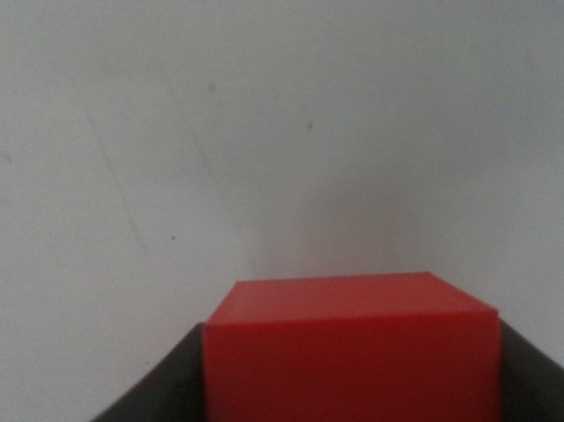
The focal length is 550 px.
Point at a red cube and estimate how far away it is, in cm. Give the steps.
Pixel: (349, 359)
Edge pixels: (203, 360), (499, 355)
Span in the image = sqrt((499 - 203)^2 + (360 - 355)^2) = 296 px
Physical span: about 5.3 cm
Depth = focal length * physical span / span in the image = 550 * 5.3 / 296 = 9.8 cm
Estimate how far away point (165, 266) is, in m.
0.154
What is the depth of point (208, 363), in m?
0.098
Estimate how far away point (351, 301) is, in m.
0.117
